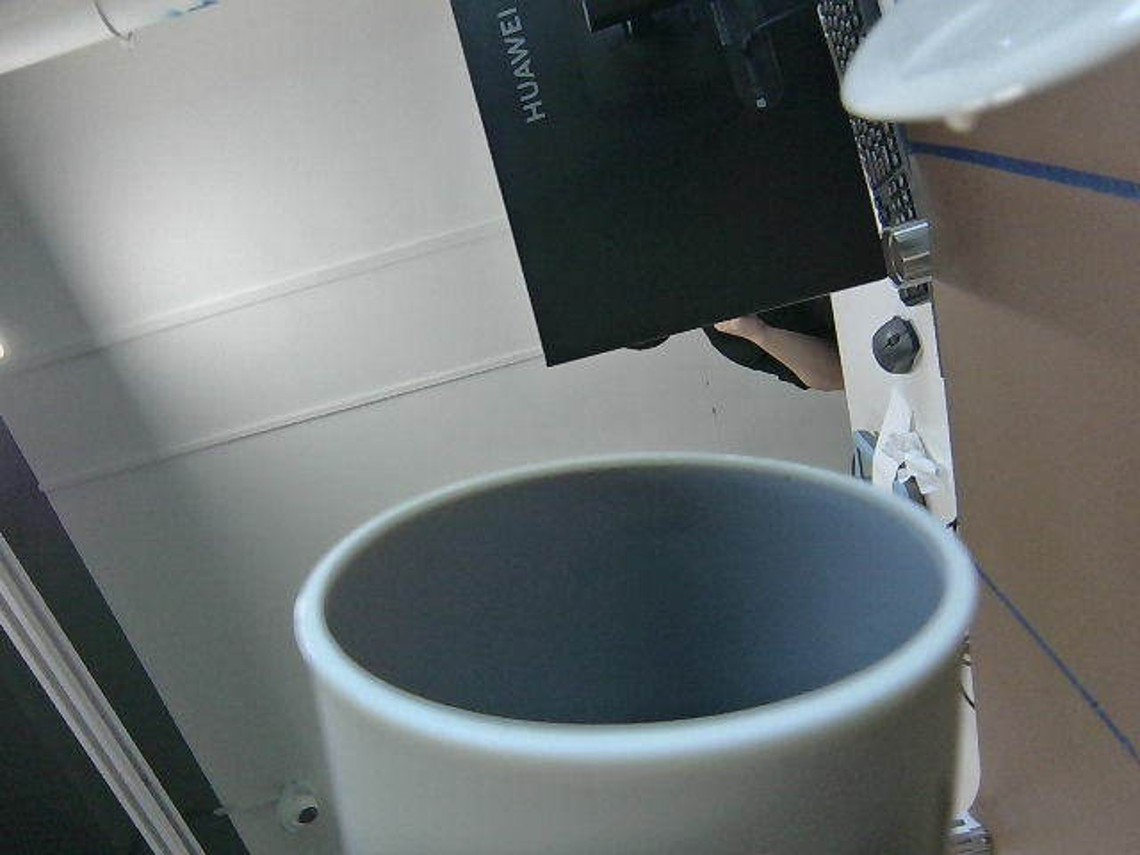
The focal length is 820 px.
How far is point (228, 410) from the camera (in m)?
2.840
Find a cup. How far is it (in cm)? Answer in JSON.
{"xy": [647, 654], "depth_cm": 14.8}
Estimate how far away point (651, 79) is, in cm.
73.5
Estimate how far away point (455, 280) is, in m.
2.691
